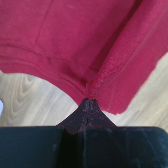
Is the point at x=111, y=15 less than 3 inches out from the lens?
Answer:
No
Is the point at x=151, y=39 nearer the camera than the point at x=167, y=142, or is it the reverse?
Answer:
The point at x=167, y=142
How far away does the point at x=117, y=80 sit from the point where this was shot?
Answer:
9.0 inches
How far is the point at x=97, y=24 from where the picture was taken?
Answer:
7.9 inches
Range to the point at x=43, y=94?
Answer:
10.1 inches
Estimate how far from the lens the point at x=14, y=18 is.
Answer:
7.8 inches
